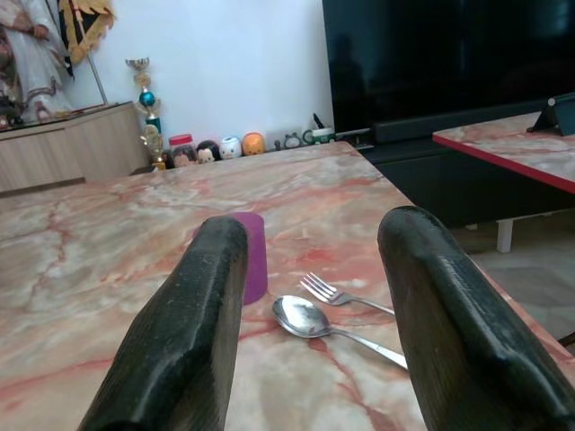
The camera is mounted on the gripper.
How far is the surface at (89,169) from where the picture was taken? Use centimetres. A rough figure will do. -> about 114 centimetres
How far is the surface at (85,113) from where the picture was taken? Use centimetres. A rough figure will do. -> about 121 centimetres
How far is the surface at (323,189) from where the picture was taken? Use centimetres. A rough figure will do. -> about 68 centimetres
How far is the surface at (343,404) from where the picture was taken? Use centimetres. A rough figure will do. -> about 26 centimetres
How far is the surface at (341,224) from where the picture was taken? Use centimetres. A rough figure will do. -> about 54 centimetres
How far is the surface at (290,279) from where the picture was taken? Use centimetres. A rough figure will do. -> about 42 centimetres
